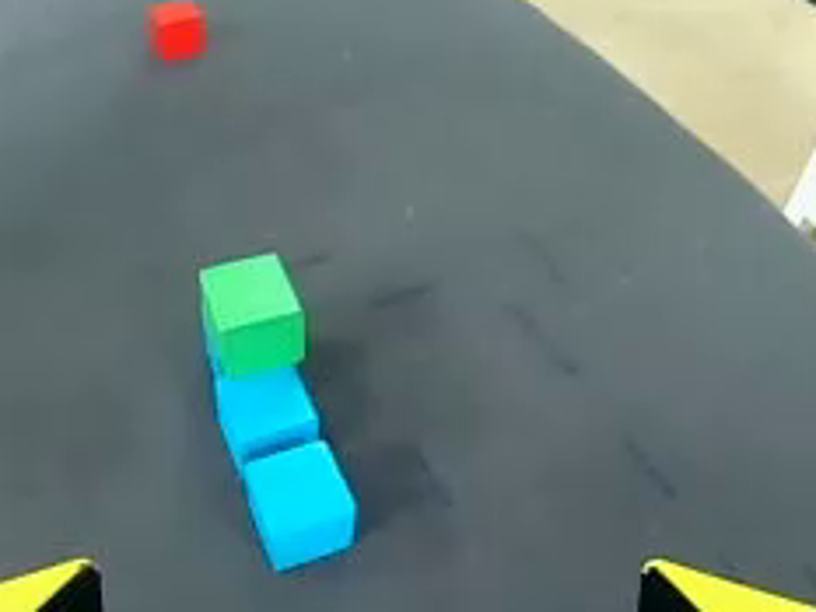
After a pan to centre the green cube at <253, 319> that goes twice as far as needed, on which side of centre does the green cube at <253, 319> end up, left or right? right
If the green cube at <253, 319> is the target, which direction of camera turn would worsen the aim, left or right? right
